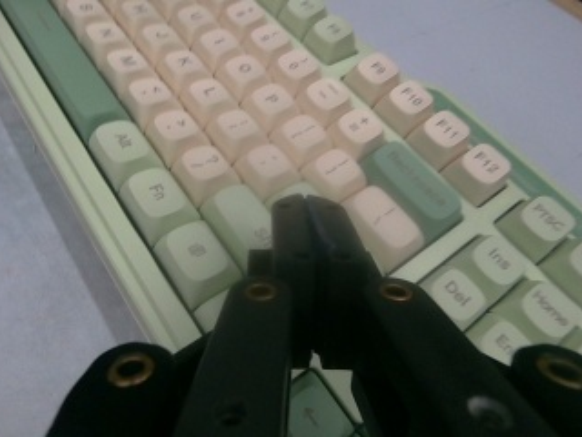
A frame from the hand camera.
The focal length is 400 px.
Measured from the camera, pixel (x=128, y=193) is 0.119m away.
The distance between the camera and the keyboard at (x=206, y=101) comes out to 0.142m.
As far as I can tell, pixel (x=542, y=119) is 0.238m from the camera.
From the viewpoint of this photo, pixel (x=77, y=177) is 0.126m away.
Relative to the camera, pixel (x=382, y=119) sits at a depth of 0.158m.
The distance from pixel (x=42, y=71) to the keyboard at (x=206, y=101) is 0.065m.
